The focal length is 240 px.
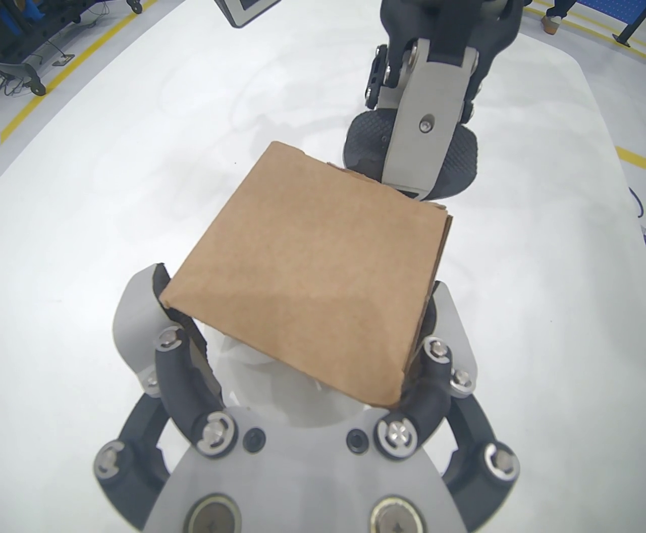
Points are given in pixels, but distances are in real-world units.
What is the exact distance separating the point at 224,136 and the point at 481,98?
0.939 ft

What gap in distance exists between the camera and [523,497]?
0.123 meters

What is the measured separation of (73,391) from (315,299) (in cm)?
16.3

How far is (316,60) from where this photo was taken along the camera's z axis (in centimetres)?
26.2

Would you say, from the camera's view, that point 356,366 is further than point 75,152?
No

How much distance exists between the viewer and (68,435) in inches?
4.86

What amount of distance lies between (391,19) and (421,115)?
0.105 feet

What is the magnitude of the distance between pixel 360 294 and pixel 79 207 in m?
0.229

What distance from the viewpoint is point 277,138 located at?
21.5 centimetres

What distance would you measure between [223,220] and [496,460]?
11.4 centimetres

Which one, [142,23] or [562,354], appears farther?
[142,23]

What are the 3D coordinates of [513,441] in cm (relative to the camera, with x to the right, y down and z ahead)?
(12.3, 10.3, 13.4)

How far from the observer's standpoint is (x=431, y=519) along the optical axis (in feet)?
0.145

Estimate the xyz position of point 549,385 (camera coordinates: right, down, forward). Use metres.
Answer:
(0.160, 0.076, 0.147)

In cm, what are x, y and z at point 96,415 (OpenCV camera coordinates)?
(-12.2, 8.3, 12.9)

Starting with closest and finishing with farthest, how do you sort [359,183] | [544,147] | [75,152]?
[359,183] → [75,152] → [544,147]

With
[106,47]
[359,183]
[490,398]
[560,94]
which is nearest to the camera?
[359,183]

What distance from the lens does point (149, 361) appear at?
0.079 meters

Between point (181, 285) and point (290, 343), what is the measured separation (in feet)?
0.140

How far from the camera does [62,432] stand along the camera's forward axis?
12.4 cm

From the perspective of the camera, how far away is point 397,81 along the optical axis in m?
0.092

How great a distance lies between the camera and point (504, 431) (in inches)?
5.38

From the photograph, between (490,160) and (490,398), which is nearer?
(490,398)
